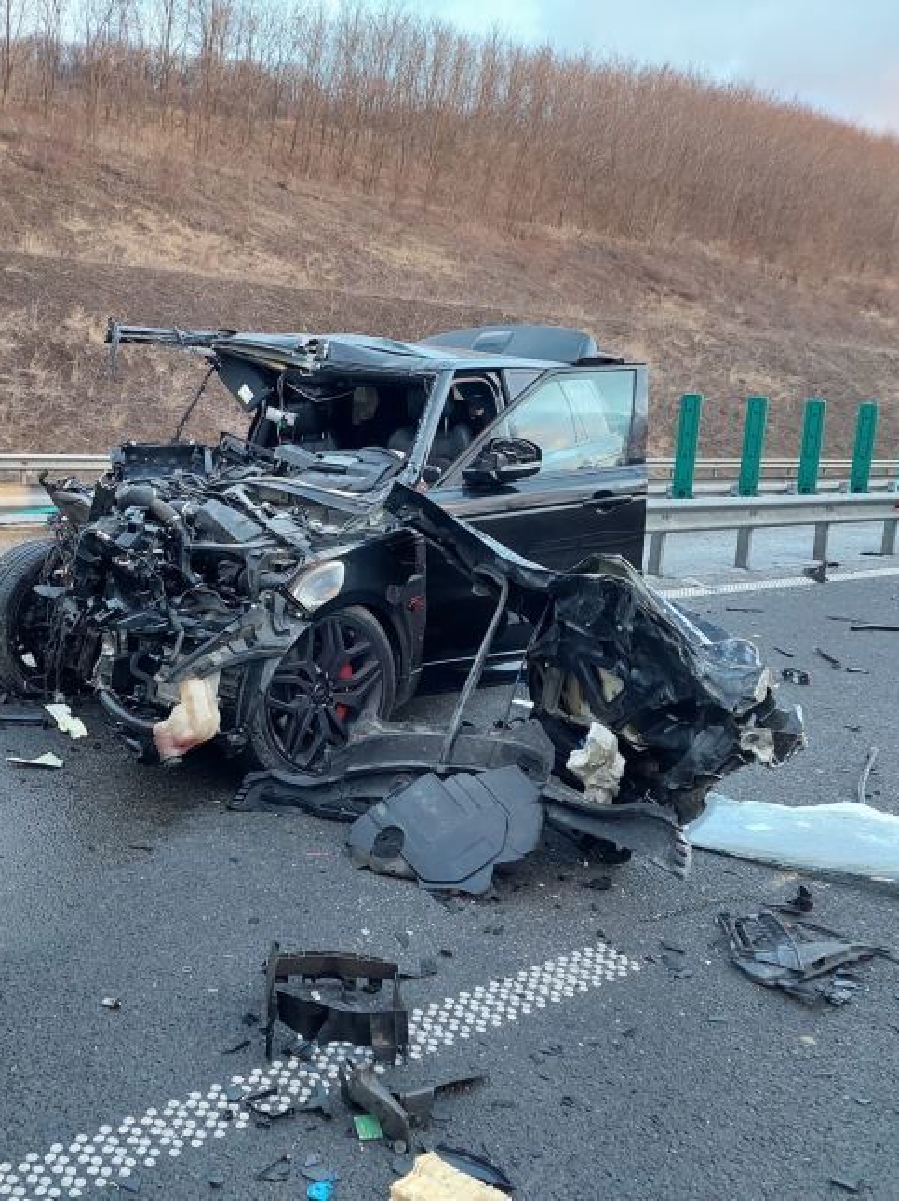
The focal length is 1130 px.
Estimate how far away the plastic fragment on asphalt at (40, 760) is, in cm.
489.1
